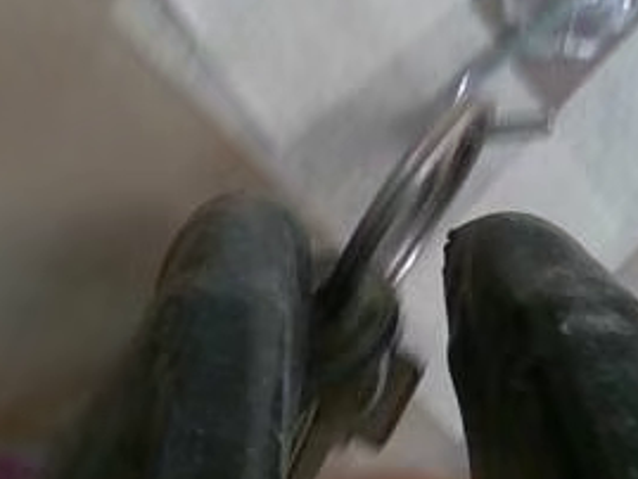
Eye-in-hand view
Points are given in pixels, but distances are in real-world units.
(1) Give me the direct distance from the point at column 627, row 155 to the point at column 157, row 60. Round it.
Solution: 3 inches
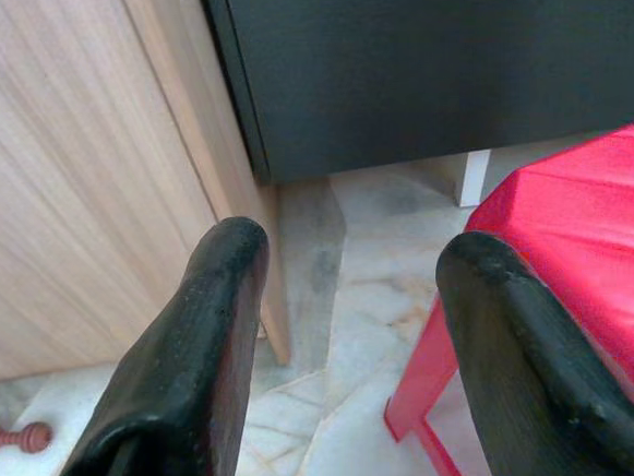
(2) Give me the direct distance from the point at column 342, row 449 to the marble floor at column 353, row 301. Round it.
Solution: 9 inches
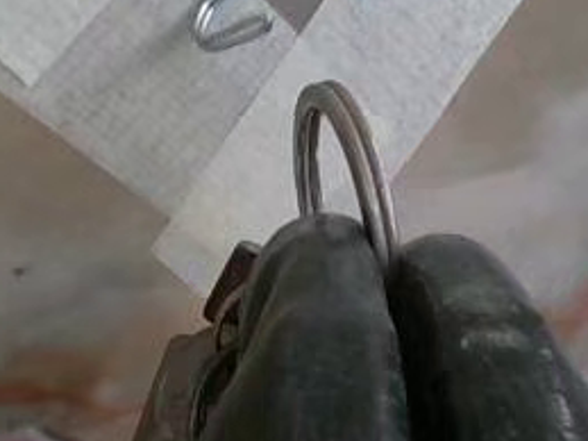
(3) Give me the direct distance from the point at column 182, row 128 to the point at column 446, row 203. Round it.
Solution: 2 inches
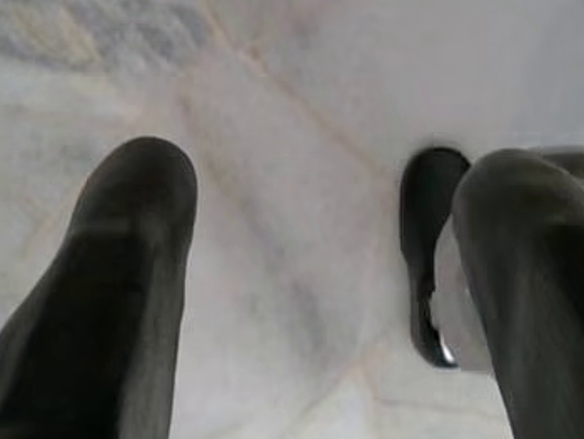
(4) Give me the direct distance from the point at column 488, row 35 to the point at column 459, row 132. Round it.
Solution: 4 inches
